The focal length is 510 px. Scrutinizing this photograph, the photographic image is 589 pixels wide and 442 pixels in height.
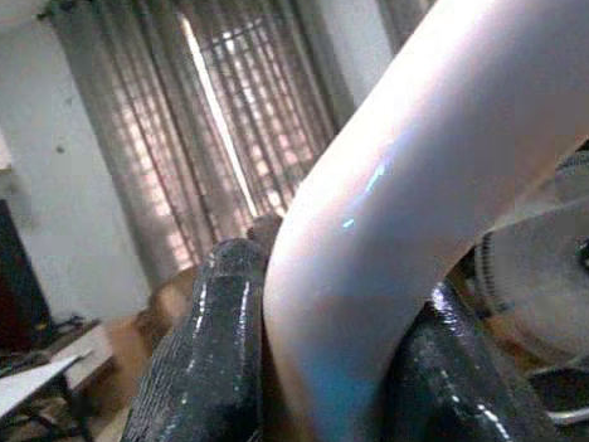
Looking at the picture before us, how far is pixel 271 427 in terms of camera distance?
2.77 inches

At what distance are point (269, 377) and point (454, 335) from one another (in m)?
0.025

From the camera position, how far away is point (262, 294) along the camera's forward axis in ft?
0.238

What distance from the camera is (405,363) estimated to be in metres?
0.064

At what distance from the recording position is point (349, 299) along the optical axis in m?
0.063

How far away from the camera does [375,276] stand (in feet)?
0.204

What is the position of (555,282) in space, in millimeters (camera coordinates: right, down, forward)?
(506, 120, 1006)

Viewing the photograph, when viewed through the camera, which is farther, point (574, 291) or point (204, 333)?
point (574, 291)

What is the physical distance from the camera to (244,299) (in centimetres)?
6.9

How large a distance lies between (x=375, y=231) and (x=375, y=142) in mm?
11

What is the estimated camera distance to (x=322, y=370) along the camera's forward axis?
0.066 m

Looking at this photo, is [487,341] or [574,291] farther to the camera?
[574,291]

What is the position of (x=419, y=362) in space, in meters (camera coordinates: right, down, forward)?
(0.015, 0.017, 0.062)

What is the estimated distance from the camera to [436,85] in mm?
61

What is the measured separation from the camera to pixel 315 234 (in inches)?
2.53

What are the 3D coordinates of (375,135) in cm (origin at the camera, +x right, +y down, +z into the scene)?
(1.0, -1.0, 6.2)

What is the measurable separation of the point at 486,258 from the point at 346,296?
1040 millimetres

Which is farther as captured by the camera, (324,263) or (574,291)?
(574,291)

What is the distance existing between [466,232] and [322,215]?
0.057 feet
